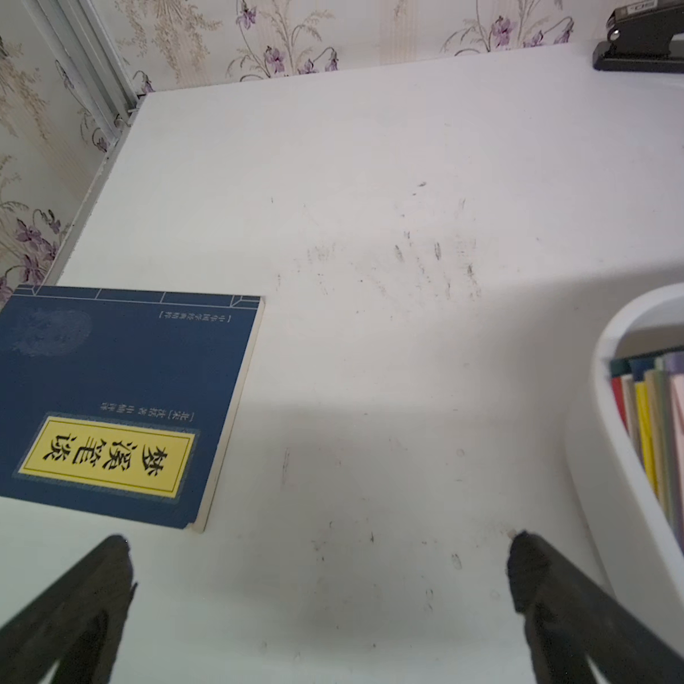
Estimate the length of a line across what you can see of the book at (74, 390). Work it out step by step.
True span: about 13.6 cm
Edge pixels: (53, 505), (93, 288)
Span in pixels = sqrt((93 - 53)^2 + (505 - 288)^2) = 221 px
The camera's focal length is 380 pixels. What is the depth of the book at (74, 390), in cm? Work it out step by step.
Distance from the camera = focal length * true span / span in pixels = 380 * 13.6 / 221 = 23.4 cm
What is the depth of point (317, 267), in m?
0.262
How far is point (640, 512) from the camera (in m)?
0.113
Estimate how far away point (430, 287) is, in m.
0.241
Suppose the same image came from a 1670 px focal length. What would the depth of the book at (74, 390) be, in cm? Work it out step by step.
Distance from the camera = focal length * true span / span in pixels = 1670 * 13.6 / 221 = 102.8 cm
